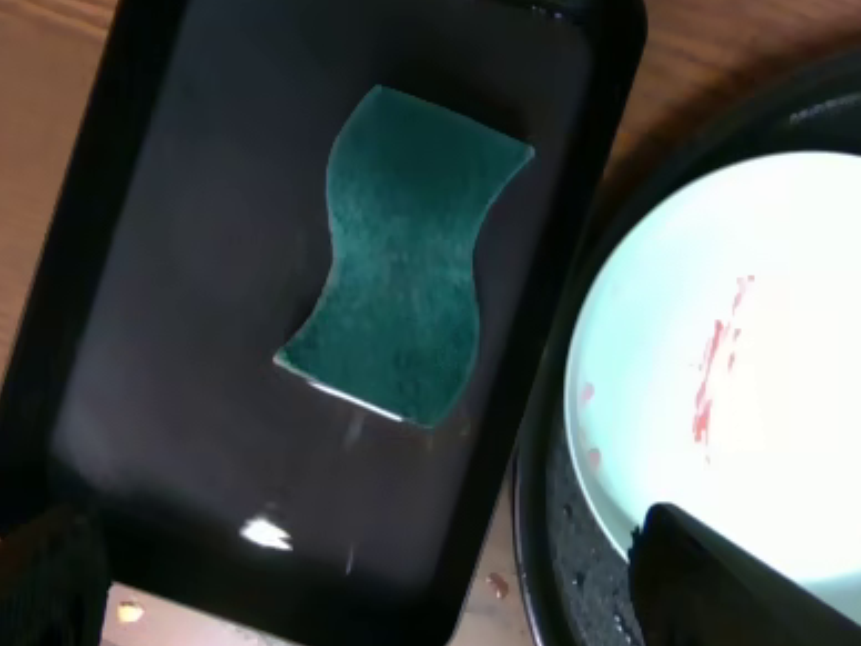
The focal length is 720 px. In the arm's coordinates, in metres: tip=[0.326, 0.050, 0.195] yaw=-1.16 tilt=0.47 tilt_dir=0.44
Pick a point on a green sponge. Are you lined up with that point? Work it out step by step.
Green sponge: pixel (404, 254)
Where the gripper would land: (373, 383)
Gap right in the image ≈ 0.011 m
Gap up in the image ≈ 0.049 m
Image right, in the arm's axes = (cos(yaw), sin(yaw)) = (cos(-1.16), sin(-1.16)) = (0.399, -0.917)
Image up, in the arm's axes = (-sin(yaw), cos(yaw)) = (0.917, 0.399)
Move = gap right × image right + gap up × image up = 0.011 × (0.399, -0.917) + 0.049 × (0.917, 0.399) = (0.049, 0.009) m
Goal = tip + move = (0.326, 0.050) + (0.049, 0.009) = (0.375, 0.059) m
Length of the move = √(0.049² + 0.009²) = 0.050 m
Lined up (within 0.02 m)? 0.050 ≥ 0.02, so no
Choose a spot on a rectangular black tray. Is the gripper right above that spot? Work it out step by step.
Rectangular black tray: pixel (209, 149)
Where the gripper would land: (373, 383)
Gap right in the image ≈ -0.069 m
Gap up in the image ≈ 0.094 m
Image right, in the arm's axes = (cos(yaw), sin(yaw)) = (cos(-1.16), sin(-1.16)) = (0.399, -0.917)
Image up, in the arm's axes = (-sin(yaw), cos(yaw)) = (0.917, 0.399)
Move = gap right × image right + gap up × image up = -0.069 × (0.399, -0.917) + 0.094 × (0.917, 0.399) = (0.059, 0.101) m
Goal = tip + move = (0.326, 0.050) + (0.059, 0.101) = (0.385, 0.151) m
Length of the move = √(0.059² + 0.101²) = 0.117 m
Lined up (within 0.02 m)? 0.117 ≥ 0.02, so no
